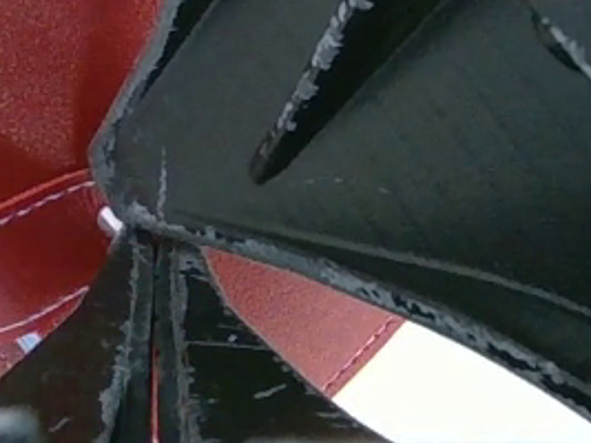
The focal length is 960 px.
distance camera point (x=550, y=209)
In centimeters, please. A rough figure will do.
I'd estimate 9 cm.

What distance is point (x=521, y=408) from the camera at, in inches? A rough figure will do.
9 in.

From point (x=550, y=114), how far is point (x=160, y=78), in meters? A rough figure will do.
Close to 0.06 m.

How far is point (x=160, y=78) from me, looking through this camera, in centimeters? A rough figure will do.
I'd say 12 cm.

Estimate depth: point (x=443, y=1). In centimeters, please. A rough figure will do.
Estimated at 9 cm.

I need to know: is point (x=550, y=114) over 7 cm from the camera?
yes

